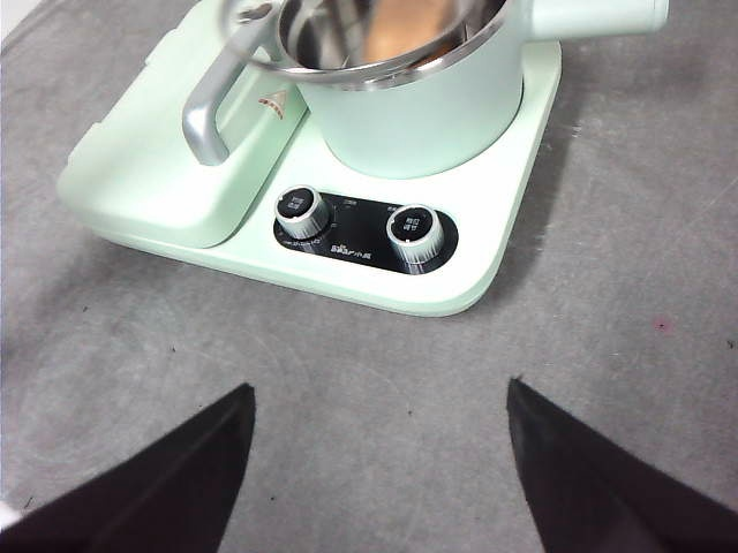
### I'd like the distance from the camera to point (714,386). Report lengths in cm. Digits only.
29.7

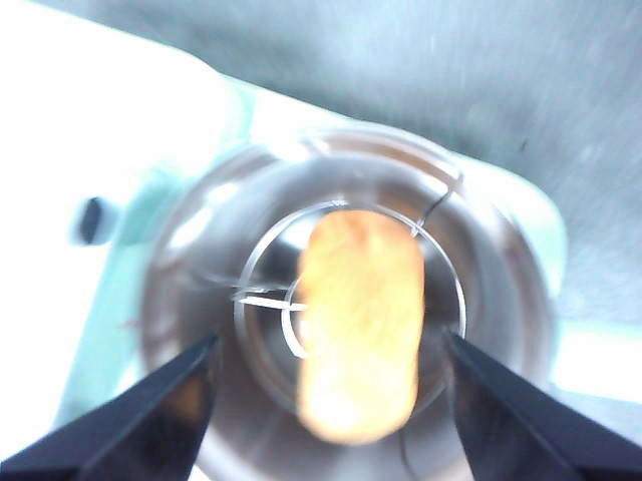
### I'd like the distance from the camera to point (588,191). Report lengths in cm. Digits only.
28.5

